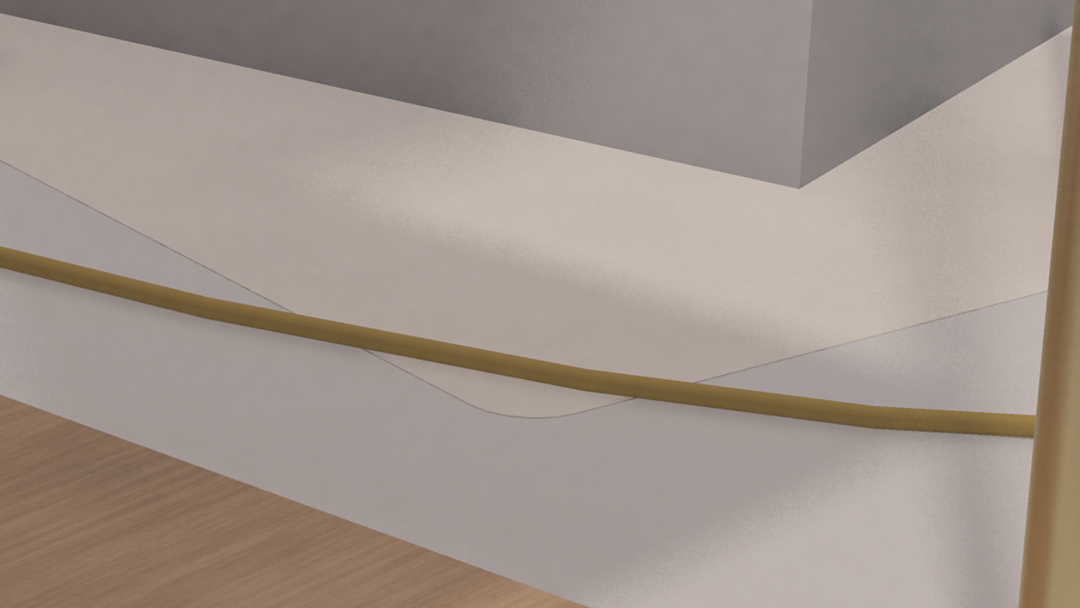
camera range to the spot at (714,39) = 79.3 centimeters
distance camera to the spot at (805,405) = 68.4 centimeters
depth of the spot at (639,144) = 80.8 centimeters
nearer to lens (the spot at (986,26) / the spot at (776,282)) = The spot at (776,282)
camera range to the spot at (312,46) = 83.8 centimeters
depth of the spot at (159,521) = 59.6 centimeters
3D distance between the spot at (639,144) and the spot at (776,282) = 7.1 centimeters
